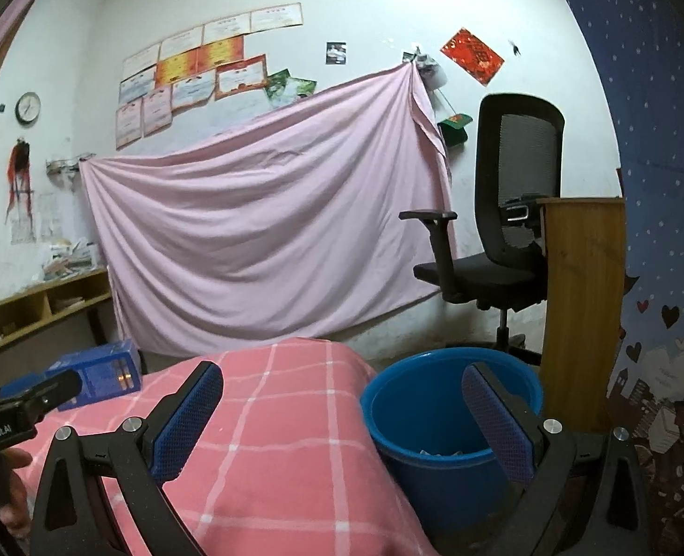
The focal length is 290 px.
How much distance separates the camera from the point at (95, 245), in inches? 42.8
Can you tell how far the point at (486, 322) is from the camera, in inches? 53.4
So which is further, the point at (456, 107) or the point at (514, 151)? point at (456, 107)
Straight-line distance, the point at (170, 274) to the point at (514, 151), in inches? 54.3
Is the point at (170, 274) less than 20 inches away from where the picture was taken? No.
